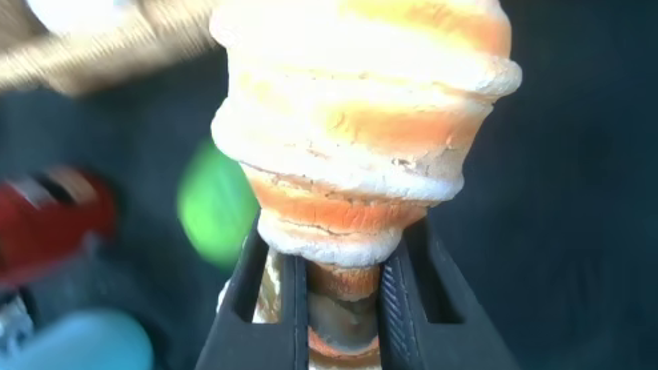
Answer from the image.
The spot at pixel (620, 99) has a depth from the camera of 20.5cm.
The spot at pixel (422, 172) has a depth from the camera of 8.3cm.
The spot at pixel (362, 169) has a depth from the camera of 7.8cm.
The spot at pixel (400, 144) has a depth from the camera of 7.9cm.
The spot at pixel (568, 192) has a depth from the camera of 21.9cm.
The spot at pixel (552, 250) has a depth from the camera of 22.6cm.
